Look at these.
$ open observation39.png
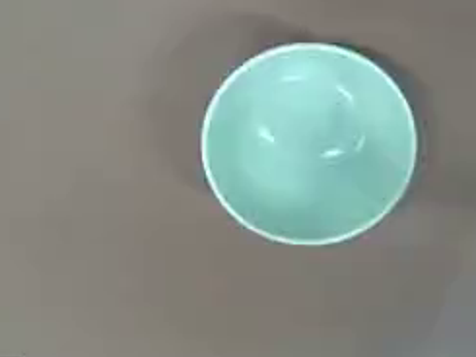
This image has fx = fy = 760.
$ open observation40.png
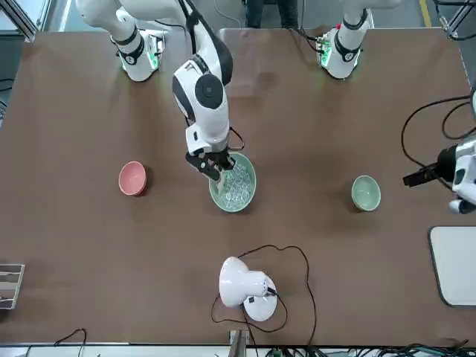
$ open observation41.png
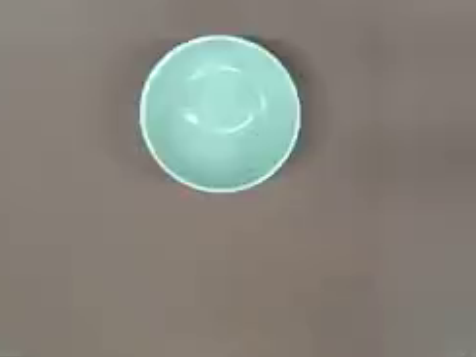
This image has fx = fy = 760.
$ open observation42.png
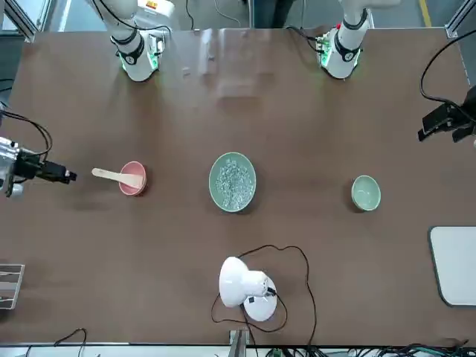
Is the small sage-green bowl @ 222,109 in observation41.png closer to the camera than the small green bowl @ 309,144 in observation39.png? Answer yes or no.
No.
